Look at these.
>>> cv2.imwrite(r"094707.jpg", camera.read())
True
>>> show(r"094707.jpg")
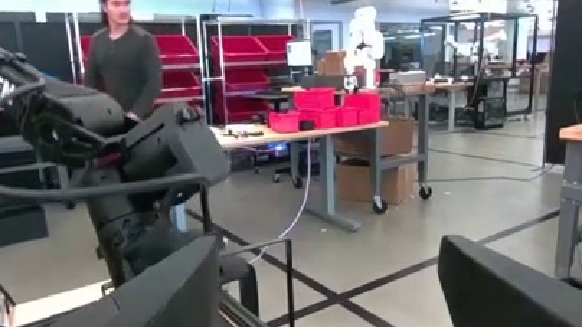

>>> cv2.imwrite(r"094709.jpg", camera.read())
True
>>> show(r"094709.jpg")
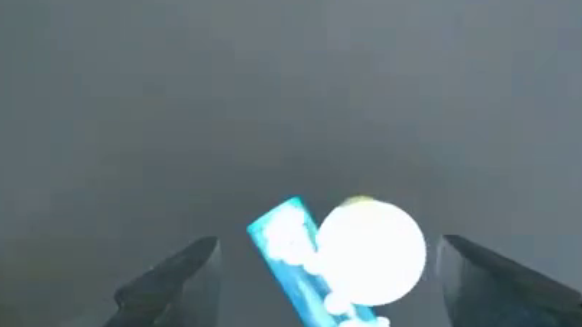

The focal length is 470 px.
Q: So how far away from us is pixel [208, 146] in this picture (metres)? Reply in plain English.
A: Estimated at 0.19 metres.
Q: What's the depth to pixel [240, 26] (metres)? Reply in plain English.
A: It's about 0.18 metres away.
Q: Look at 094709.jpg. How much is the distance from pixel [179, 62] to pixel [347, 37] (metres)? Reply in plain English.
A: Best guess: 0.07 metres.
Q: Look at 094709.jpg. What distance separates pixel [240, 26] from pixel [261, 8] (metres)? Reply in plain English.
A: Estimated: 0.01 metres.
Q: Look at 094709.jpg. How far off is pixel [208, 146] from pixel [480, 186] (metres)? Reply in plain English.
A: Looks like 0.11 metres.
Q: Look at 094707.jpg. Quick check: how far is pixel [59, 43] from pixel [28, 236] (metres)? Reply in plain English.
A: roughly 1.83 metres
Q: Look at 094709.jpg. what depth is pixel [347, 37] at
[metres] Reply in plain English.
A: Estimated at 0.18 metres.
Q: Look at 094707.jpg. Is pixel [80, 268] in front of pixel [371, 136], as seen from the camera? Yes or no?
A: yes
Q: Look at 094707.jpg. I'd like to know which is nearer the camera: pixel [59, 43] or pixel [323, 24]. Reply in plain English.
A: Going with pixel [59, 43].
